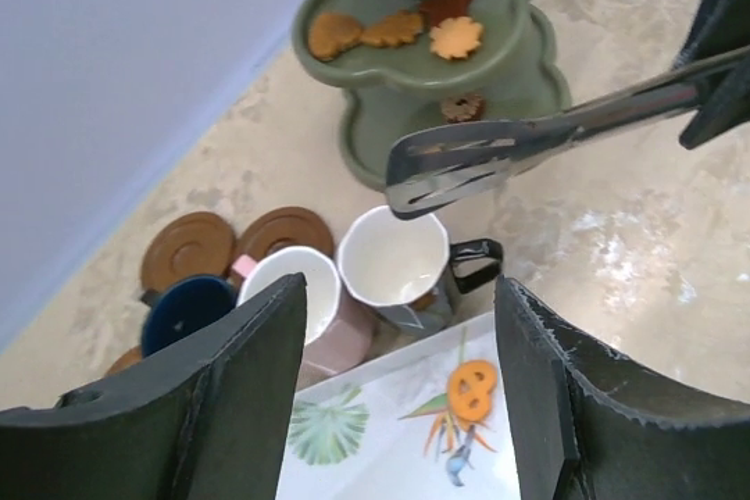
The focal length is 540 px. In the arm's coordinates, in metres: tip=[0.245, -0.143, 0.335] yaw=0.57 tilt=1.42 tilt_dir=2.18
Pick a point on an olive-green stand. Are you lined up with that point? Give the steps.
Olive-green stand: at (402, 88)
Going straight down, the gripper lands at: (526, 451)
Error right in the image ≈ -0.058 m
Error up in the image ≈ 0.256 m
Image right, in the arm's axes = (cos(yaw), sin(yaw)) = (cos(0.57), sin(0.57)) = (0.842, 0.540)
Image up, in the arm's axes = (-sin(yaw), cos(yaw)) = (-0.540, 0.842)
Move = error right × image right + error up × image up = -0.058 × (0.842, 0.540) + 0.256 × (-0.540, 0.842) = (-0.187, 0.184) m
Target = tip + move = (0.245, -0.143) + (-0.187, 0.184) = (0.058, 0.041) m
Distance to move = √((-0.187)² + 0.184²) = 0.262 m
Lined up (within 0.02 m)? 0.262 ≥ 0.02, so no
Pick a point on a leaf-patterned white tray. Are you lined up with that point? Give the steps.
Leaf-patterned white tray: at (378, 456)
Going straight down, the gripper lands at: (526, 451)
Error right in the image ≈ -0.115 m
Error up in the image ≈ 0.002 m
Image right, in the arm's axes = (cos(yaw), sin(yaw)) = (cos(0.57), sin(0.57)) = (0.842, 0.540)
Image up, in the arm's axes = (-sin(yaw), cos(yaw)) = (-0.540, 0.842)
Move = error right × image right + error up × image up = -0.115 × (0.842, 0.540) + 0.002 × (-0.540, 0.842) = (-0.098, -0.060) m
Target = tip + move = (0.245, -0.143) + (-0.098, -0.060) = (0.147, -0.203) m
Distance to move = √((-0.098)² + (-0.060)²) = 0.115 m
Lined up (within 0.02 m)? 0.115 ≥ 0.02, so no
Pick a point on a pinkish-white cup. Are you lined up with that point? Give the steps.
Pinkish-white cup: at (338, 324)
Going straight down, the gripper lands at: (526, 451)
Error right in the image ≈ -0.113 m
Error up in the image ≈ 0.075 m
Image right, in the arm's axes = (cos(yaw), sin(yaw)) = (cos(0.57), sin(0.57)) = (0.842, 0.540)
Image up, in the arm's axes = (-sin(yaw), cos(yaw)) = (-0.540, 0.842)
Move = error right × image right + error up × image up = -0.113 × (0.842, 0.540) + 0.075 × (-0.540, 0.842) = (-0.136, 0.002) m
Target = tip + move = (0.245, -0.143) + (-0.136, 0.002) = (0.109, -0.141) m
Distance to move = √((-0.136)² + 0.002²) = 0.136 m
Lined up (within 0.02 m)? 0.136 ≥ 0.02, so no
